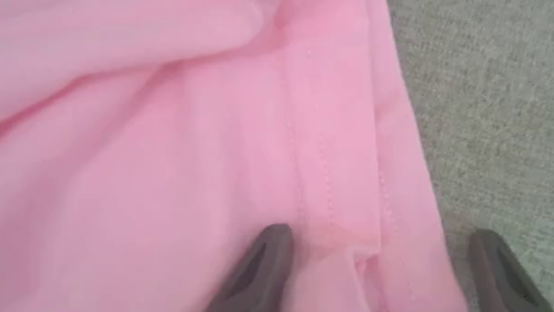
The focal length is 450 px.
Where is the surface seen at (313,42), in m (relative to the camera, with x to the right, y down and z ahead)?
(0.010, -0.029, 0.118)

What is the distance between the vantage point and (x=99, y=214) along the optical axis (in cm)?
12.0

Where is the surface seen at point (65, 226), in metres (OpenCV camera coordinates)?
(-0.052, 0.018, 0.122)

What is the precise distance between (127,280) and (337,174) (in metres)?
0.056

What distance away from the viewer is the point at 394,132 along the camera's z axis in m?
0.110

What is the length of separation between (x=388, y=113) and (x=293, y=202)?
3.2 centimetres

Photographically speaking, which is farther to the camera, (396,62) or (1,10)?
(1,10)

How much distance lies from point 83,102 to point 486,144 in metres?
0.103

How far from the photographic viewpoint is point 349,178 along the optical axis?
107mm

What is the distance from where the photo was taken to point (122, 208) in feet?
0.391

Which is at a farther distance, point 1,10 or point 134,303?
point 1,10

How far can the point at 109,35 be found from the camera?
123mm

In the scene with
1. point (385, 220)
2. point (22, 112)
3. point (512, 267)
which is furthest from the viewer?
point (22, 112)

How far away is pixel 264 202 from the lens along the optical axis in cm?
11.1

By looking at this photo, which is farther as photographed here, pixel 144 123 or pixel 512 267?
pixel 144 123

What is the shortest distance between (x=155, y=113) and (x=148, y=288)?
4.4 centimetres

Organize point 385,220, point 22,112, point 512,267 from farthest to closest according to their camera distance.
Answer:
point 22,112, point 385,220, point 512,267

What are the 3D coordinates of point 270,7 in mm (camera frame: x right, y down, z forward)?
(-1, -37, 120)

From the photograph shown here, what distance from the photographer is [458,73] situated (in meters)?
0.118

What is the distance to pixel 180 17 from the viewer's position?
121 millimetres

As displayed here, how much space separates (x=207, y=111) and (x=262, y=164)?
2.0cm

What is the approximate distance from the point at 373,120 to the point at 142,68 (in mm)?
61

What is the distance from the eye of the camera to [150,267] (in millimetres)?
113
